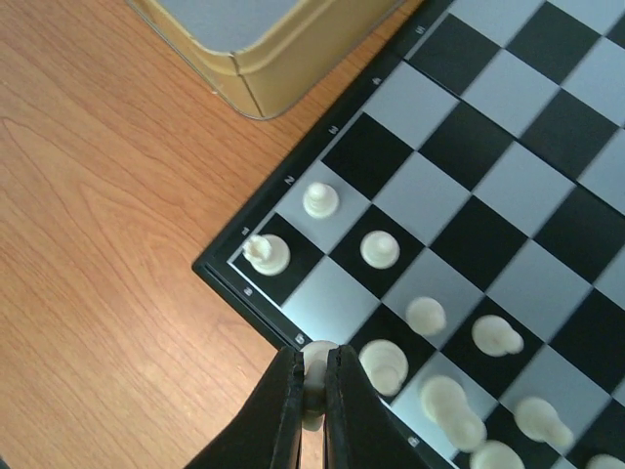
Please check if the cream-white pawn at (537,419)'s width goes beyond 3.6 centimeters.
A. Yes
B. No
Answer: B
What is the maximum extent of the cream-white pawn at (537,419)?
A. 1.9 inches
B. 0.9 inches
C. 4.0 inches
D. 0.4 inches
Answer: B
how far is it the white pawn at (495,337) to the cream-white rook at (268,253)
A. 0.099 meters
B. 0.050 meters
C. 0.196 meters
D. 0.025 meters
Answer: A
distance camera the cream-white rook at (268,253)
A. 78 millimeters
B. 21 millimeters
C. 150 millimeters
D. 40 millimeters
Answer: C
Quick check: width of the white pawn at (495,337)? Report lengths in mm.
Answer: 20 millimeters
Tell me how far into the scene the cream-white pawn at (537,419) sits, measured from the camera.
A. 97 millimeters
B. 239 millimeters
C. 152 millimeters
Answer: C
